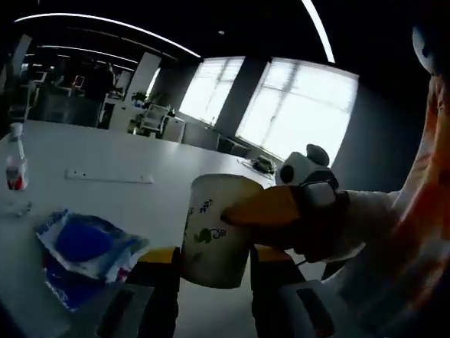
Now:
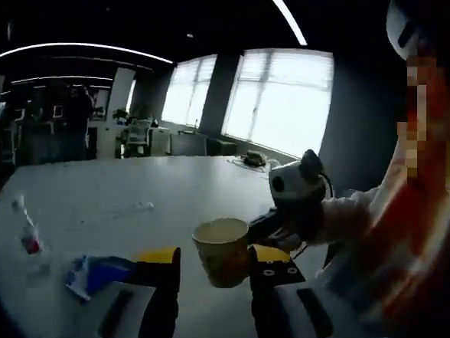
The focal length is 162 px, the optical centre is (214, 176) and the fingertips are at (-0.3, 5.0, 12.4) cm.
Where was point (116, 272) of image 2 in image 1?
[95, 232]
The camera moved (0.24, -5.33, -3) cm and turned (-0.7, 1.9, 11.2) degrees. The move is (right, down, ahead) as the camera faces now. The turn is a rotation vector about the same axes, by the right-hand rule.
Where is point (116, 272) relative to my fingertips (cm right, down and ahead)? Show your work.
In image 1: (95, 232)
Lens distortion: too large to triangulate
Depth ≈ 22.4 cm
Right of the camera ≈ -18.6 cm
Down from the camera ≈ 18.2 cm
Offset = (right, down, depth) − fingertips = (-18.6, 18.2, 22.4) − (-0.3, 5.0, 12.4) = (-18.3, 13.2, 10.0) cm
Between the fingers? no
